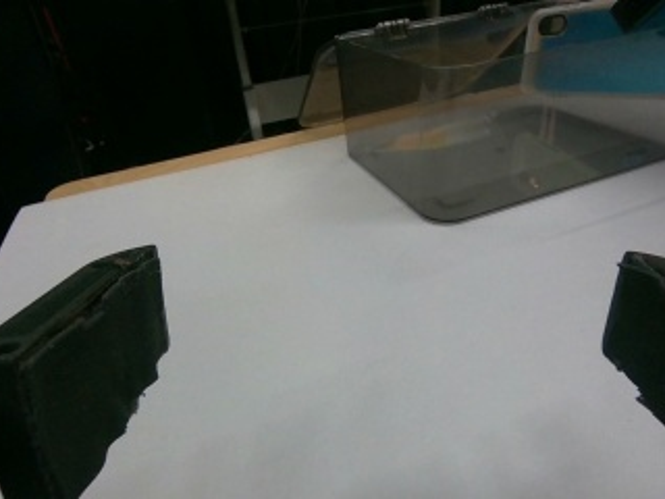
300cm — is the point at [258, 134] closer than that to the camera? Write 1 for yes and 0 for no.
1
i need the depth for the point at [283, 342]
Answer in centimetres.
Roughly 22.0cm.
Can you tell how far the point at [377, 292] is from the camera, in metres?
Roughly 0.244m.
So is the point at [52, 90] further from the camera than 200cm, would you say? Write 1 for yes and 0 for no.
0
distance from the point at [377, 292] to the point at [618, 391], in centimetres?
Straight line: 11.8cm.
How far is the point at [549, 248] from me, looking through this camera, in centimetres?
The depth is 25.9cm.
